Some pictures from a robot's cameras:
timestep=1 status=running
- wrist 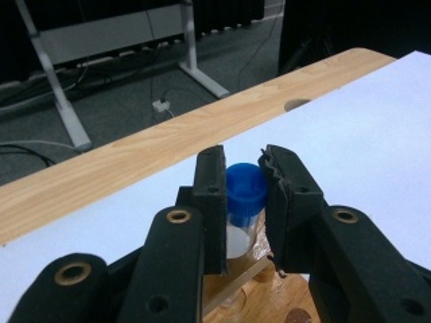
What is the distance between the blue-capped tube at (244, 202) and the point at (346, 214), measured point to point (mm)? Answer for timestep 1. 30 millimeters
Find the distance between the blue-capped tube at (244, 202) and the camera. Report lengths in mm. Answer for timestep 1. 90 millimeters
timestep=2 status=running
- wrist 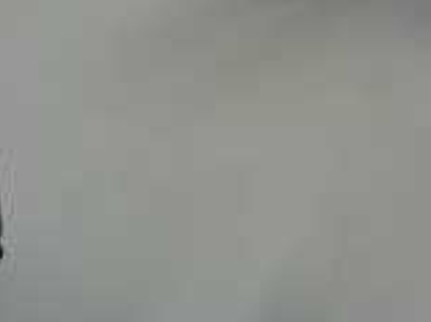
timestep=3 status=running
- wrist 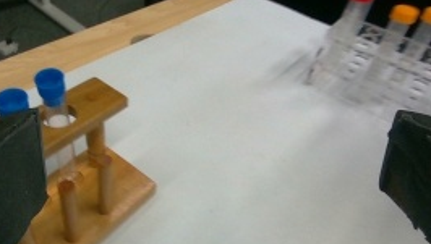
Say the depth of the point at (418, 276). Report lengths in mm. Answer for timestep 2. 227 millimeters
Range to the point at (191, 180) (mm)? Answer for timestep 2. 243 millimeters
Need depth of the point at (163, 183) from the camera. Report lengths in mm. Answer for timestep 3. 299 millimeters
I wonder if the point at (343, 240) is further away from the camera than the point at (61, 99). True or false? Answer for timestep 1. false
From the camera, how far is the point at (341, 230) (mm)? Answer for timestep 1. 65 millimeters
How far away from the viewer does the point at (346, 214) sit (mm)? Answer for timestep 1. 72 millimeters
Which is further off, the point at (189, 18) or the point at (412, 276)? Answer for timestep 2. the point at (189, 18)
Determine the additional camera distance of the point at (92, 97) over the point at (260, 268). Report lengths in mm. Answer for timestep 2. 47 millimeters
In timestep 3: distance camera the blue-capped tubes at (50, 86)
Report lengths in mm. 186 millimeters
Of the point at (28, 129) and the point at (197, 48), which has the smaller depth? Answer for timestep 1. the point at (28, 129)
